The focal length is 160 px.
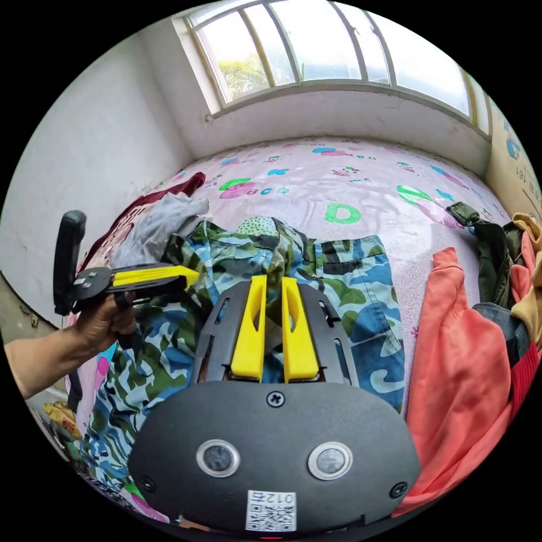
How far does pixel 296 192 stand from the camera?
57.8cm

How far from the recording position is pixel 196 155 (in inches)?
75.13

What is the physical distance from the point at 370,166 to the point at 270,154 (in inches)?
30.04

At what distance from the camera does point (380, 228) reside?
1.269ft

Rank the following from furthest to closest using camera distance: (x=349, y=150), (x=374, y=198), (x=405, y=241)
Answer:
(x=349, y=150) → (x=374, y=198) → (x=405, y=241)

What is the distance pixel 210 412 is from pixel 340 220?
1.647 ft

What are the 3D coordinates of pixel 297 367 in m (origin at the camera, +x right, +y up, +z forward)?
(0.011, -0.039, 0.062)

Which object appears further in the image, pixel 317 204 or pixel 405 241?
pixel 317 204

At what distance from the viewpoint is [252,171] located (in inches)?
33.59

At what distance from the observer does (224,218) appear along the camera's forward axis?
578 mm

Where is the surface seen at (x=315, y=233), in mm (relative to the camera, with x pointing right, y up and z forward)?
(119, 119, 425)

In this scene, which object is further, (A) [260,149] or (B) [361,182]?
(A) [260,149]

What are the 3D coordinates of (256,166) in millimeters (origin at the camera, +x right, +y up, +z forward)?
(-104, 717, 904)

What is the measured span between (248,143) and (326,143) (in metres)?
1.069

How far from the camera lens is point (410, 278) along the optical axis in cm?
28.8

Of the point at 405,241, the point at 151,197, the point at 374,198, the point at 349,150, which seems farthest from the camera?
the point at 151,197

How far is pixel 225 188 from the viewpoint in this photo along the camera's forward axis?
77.5 cm

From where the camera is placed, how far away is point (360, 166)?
65.8 cm

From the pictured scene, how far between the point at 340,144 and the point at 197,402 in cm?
157.8

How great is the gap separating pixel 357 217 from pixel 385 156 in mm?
863

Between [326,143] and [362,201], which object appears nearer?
[362,201]

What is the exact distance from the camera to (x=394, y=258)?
32.5 centimetres

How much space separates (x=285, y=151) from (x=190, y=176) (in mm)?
939
